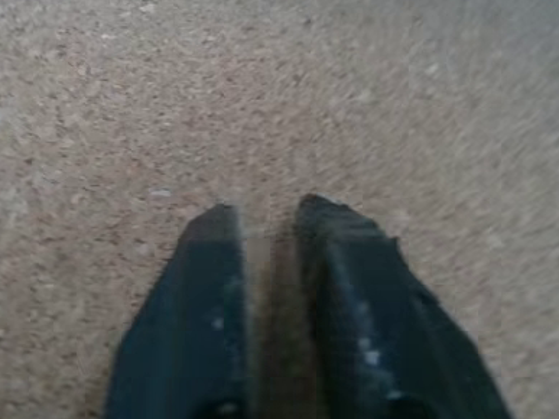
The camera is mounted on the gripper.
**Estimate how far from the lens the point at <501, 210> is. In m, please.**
~0.123 metres

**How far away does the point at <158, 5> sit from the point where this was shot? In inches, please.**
~5.7 inches

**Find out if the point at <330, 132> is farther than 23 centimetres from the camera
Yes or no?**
No

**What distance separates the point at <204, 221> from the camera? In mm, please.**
~93 millimetres

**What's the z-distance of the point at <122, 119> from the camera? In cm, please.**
~11.8 centimetres

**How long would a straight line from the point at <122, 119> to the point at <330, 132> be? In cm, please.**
~4.6 centimetres

